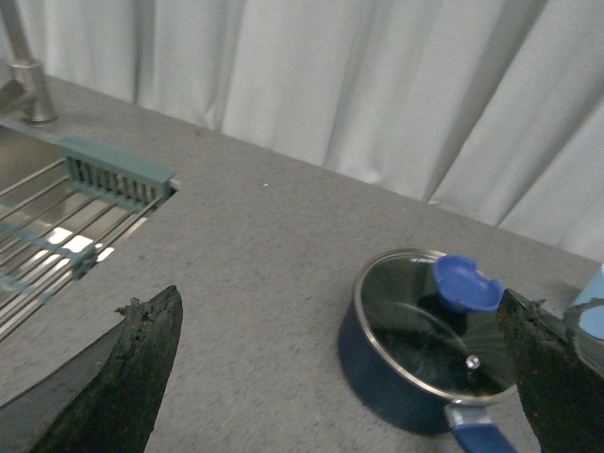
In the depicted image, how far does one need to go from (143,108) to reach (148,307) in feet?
2.461

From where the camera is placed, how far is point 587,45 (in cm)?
47.3

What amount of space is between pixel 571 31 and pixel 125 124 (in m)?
0.683

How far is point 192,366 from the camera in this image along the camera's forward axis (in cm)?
35.2

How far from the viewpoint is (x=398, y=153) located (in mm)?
619

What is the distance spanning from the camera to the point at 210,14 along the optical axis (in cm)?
59.0

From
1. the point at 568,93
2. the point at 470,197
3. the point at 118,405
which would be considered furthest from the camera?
the point at 470,197

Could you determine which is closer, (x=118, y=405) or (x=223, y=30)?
(x=118, y=405)

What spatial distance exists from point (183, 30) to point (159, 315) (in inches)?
25.68

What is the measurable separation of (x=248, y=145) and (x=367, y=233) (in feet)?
0.929

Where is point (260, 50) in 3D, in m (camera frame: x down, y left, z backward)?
(-0.287, 0.066, -0.591)

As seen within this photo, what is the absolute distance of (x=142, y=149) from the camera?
0.623 meters

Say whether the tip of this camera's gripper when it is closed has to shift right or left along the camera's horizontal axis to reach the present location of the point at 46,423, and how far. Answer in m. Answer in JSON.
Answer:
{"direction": "left", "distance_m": 0.050}

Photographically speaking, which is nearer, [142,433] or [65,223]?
[142,433]

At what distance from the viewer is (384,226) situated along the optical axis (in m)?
0.587

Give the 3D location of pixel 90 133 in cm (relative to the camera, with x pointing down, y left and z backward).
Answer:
(-16.8, 35.9, -63.4)

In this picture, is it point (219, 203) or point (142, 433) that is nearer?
point (142, 433)

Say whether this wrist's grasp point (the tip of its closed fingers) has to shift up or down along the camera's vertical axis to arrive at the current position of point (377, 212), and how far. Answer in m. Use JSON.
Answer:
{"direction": "up", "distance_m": 0.051}

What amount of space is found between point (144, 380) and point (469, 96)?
58.7 centimetres

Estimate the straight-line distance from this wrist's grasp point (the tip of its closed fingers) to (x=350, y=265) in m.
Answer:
0.405

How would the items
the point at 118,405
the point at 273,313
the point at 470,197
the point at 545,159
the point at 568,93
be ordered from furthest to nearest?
the point at 470,197
the point at 545,159
the point at 568,93
the point at 273,313
the point at 118,405

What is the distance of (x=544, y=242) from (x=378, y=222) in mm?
300

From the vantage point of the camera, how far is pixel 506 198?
24.49 inches

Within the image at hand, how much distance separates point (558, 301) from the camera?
1.747ft

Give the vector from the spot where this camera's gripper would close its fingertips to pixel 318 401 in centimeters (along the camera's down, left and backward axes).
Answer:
(13.9, -0.5, -24.8)

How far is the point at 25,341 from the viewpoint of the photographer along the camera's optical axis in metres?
0.345

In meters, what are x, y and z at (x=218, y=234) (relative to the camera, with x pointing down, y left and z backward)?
(0.002, 0.110, -0.500)
